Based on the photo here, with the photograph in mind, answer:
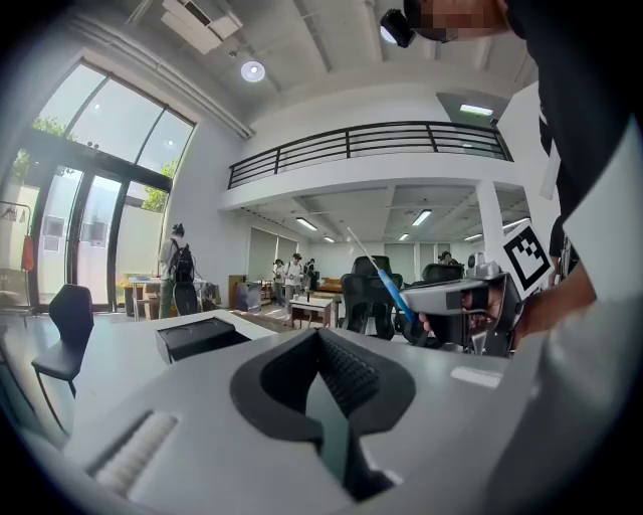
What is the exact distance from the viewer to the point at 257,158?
3476 mm

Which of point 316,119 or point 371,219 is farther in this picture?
point 371,219

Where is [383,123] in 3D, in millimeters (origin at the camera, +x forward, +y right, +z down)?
(2329, 1303, -2594)

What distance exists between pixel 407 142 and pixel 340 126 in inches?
57.35

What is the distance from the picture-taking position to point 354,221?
197.28 inches

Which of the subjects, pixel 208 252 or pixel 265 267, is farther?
pixel 265 267

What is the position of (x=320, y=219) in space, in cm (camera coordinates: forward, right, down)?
(478.3, 10.4, -108.3)

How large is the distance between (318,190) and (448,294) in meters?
2.837

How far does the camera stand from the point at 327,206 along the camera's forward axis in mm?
4054

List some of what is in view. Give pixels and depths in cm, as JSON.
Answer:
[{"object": "low black container", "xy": [199, 337], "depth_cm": 39.4}]

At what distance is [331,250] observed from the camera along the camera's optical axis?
6.193 m

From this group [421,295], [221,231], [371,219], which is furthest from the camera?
[371,219]

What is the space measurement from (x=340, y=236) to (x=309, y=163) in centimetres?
327.6

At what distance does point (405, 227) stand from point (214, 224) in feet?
19.864

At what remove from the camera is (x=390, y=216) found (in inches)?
172.84

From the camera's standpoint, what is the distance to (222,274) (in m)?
3.715

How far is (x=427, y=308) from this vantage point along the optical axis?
0.466 feet

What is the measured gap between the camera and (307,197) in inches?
138.84
